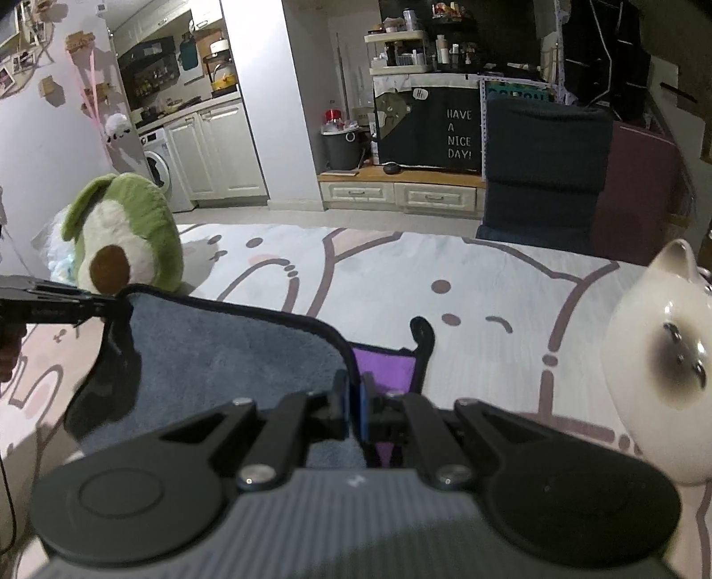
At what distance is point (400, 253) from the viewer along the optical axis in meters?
0.368

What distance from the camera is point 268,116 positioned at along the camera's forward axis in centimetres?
180.3

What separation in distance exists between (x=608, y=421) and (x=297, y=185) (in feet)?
7.212

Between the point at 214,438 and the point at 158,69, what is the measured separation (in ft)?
11.859

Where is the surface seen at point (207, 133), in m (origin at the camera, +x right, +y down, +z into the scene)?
(-1.104, -1.257, 2.052)

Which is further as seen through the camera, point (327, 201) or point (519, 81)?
point (327, 201)

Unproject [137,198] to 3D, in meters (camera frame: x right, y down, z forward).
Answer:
(-0.269, -0.128, 0.329)

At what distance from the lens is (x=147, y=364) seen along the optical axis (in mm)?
208

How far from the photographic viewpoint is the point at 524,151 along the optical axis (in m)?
0.748

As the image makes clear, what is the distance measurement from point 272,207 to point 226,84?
39.04 inches

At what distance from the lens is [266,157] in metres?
2.031

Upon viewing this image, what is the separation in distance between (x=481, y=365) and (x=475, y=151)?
172.7 centimetres

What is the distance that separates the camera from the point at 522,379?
0.227 m

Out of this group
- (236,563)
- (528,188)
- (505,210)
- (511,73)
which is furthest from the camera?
(511,73)

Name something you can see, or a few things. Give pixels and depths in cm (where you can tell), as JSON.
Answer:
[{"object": "white cat-shaped ceramic jar", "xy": [663, 361]}, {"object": "cartoon-print cloth", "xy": [445, 276], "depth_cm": 32.8}]

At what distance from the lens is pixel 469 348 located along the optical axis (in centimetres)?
25.8

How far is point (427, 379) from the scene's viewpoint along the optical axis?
0.798 feet
